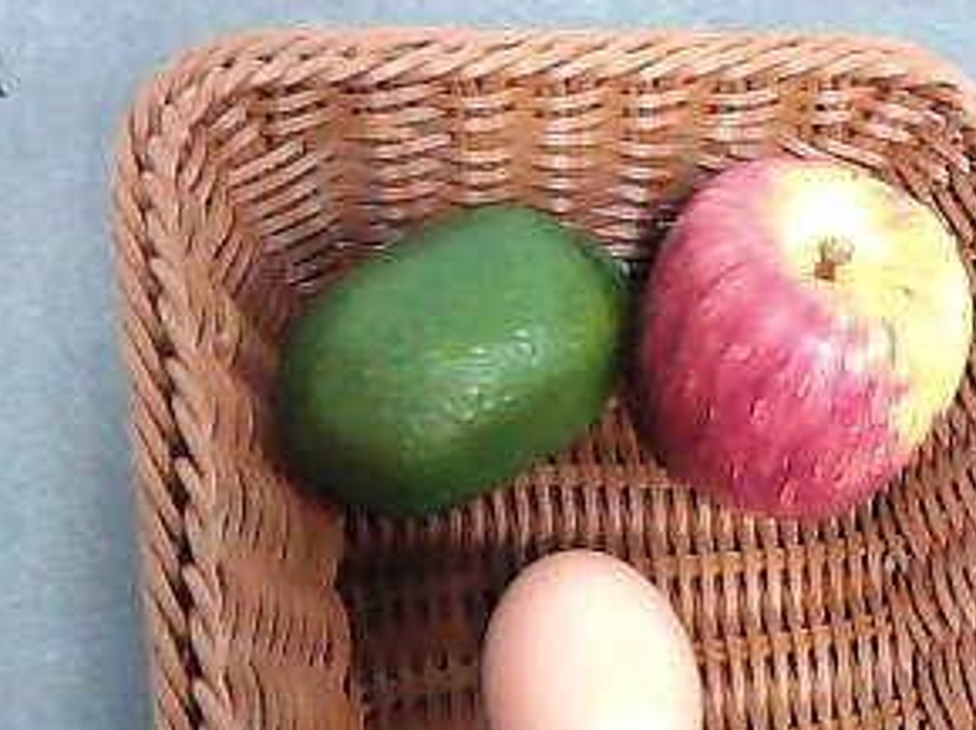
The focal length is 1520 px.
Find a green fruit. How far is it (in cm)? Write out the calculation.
Pixel: (462, 351)
Edges: (283, 445), (623, 275)
Apparent size = sqrt((623 - 283)^2 + (445 - 275)^2) = 380 px
Physical size: about 8.0 cm
Distance from the camera = focal length * physical size / apparent size = 1520 * 8.0 / 380 = 32.0 cm
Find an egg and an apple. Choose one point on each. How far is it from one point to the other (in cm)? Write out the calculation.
Egg: pixel (590, 671), depth: about 29.8 cm
Apple: pixel (809, 314), depth: about 30.2 cm
Gap in the image plane: about 8.3 cm
Depth gap = 30.2 - 29.8 = 0.4 cm
Total distance = sqrt(gap in the image plane^2 + depth gap^2) = sqrt(8.3^2 + 0.4^2) = 8.3 cm
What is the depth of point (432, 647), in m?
0.33
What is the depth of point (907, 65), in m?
0.35
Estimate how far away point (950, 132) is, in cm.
35.6
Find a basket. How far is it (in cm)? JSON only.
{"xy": [944, 671], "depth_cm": 34.9}
